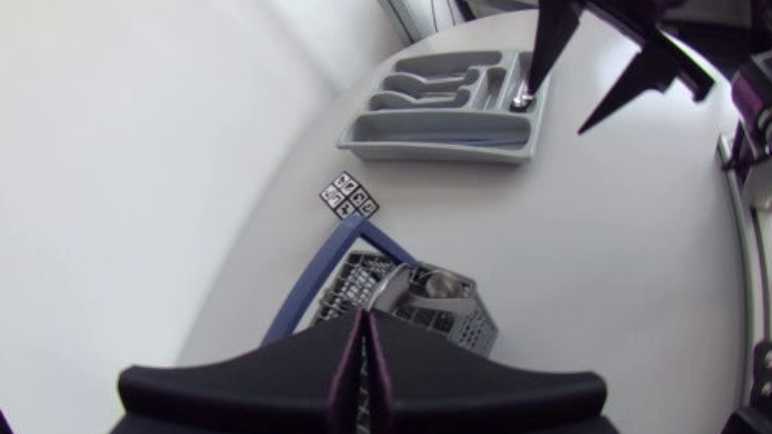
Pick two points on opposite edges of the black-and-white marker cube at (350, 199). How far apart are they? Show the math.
Physical size ≈ 5.7 cm
Opposite edges: (336, 214), (362, 188)
Size in pixels = √((362 - 336)² + (214 - 188)²) = 37 px
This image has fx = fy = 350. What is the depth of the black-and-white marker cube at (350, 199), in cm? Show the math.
Depth = focal length · physical size / size in pixels = 350 · 5.7 / 37 = 53.9 cm
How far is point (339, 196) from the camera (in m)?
0.540
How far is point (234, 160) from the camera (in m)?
0.756
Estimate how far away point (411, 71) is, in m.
0.727
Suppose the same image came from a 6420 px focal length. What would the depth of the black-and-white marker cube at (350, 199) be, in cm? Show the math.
Depth = focal length · physical size / size in pixels = 6420 · 5.7 / 37 = 989.0 cm
